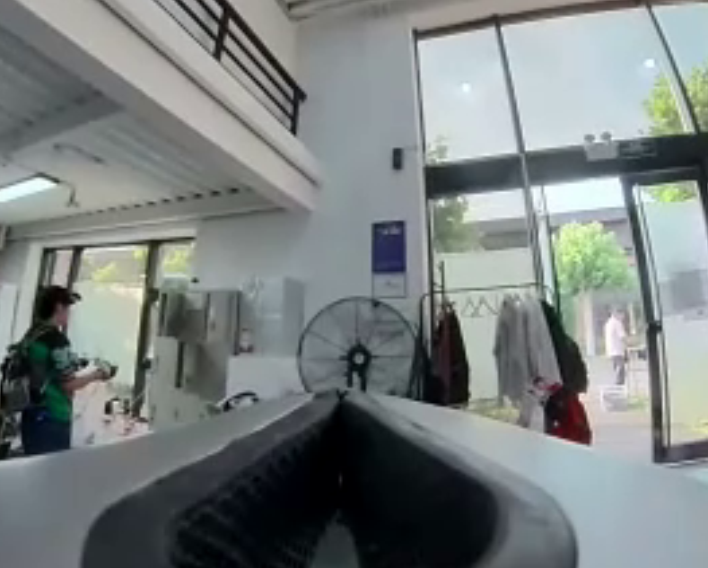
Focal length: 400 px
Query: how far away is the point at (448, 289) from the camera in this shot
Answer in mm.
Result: ~3708 millimeters
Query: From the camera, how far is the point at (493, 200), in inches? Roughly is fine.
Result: ~146 inches
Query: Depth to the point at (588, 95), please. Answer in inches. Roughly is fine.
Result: ~138 inches
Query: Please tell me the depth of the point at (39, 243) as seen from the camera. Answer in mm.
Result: ~5546 millimeters
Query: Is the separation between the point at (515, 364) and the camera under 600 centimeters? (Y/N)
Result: Y
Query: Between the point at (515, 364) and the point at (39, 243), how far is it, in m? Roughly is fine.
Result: ~6.82 meters
